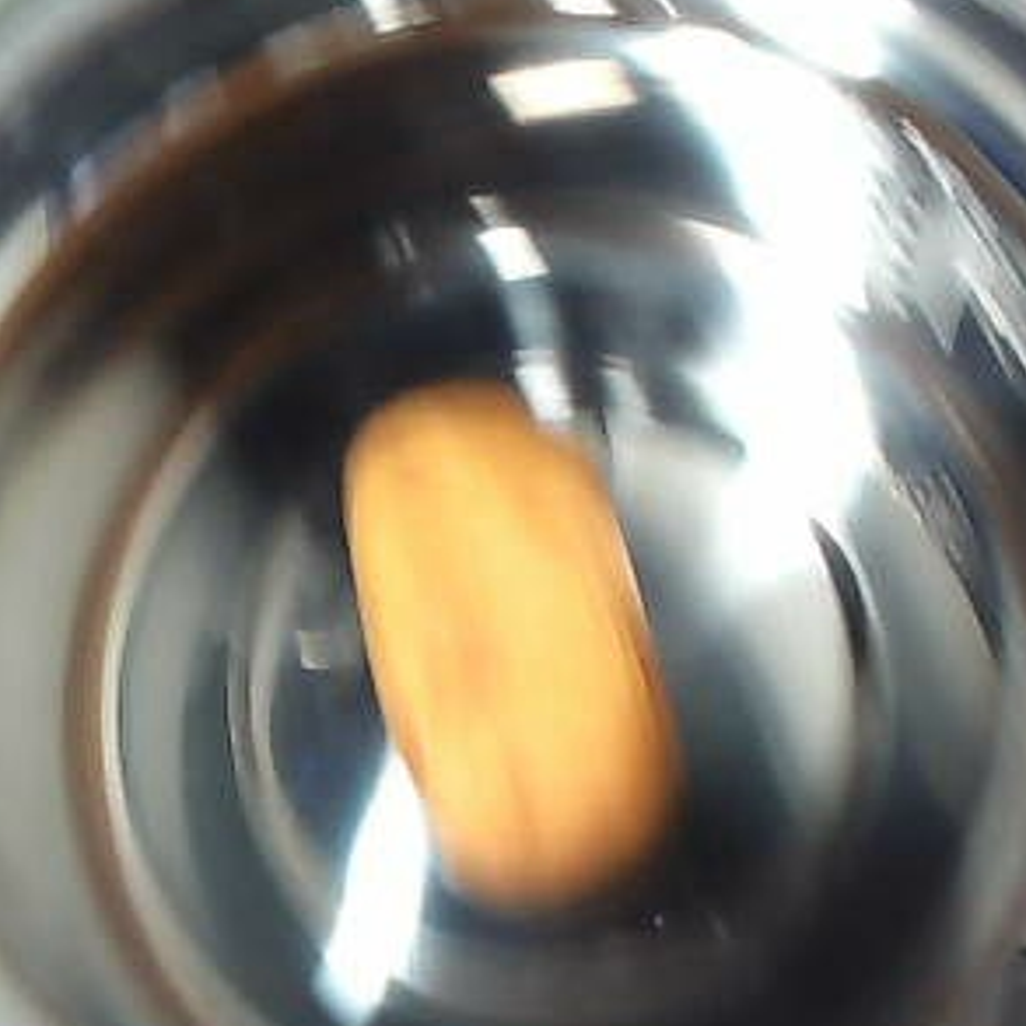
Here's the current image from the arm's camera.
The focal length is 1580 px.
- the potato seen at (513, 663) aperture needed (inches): 2
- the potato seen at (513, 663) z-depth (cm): 27
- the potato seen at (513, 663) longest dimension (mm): 99
